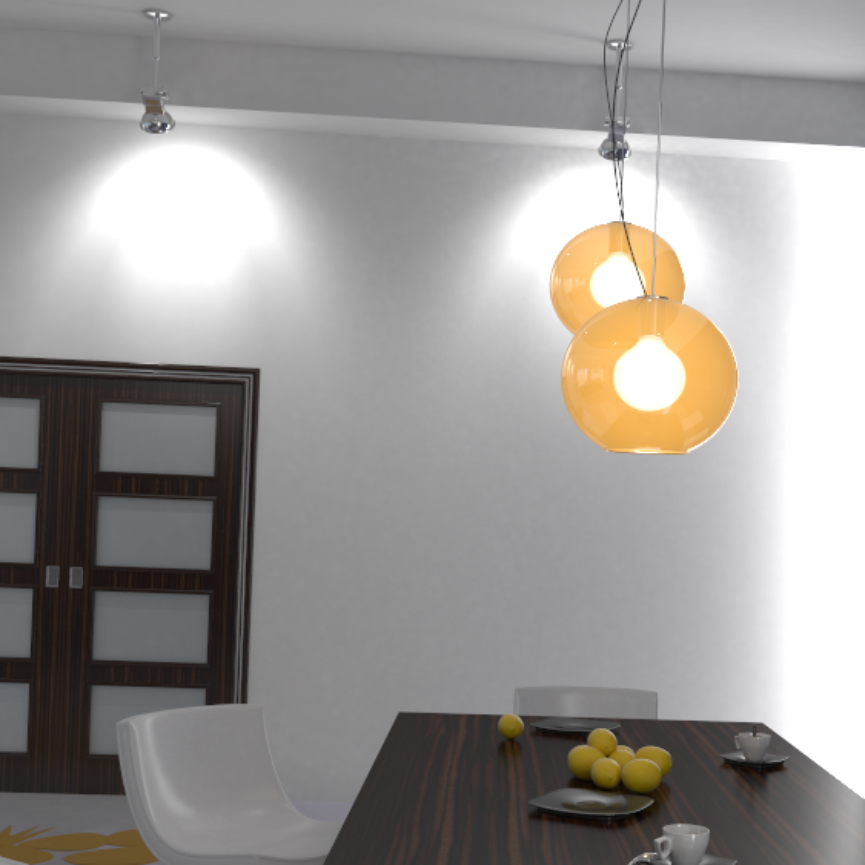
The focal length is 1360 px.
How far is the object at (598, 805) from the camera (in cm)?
284.3
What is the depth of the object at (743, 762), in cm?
348.8
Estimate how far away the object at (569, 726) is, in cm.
393.3
